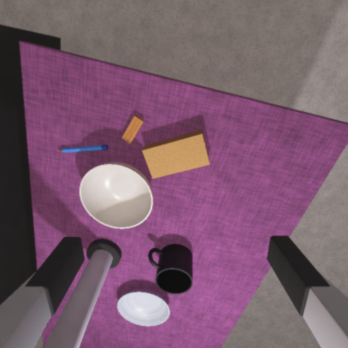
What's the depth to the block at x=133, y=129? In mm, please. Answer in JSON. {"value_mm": 440}
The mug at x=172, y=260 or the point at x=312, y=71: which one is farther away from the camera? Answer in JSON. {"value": "point at x=312, y=71"}
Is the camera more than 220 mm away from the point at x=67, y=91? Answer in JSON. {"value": true}
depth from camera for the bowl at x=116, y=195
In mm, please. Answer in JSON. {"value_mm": 513}
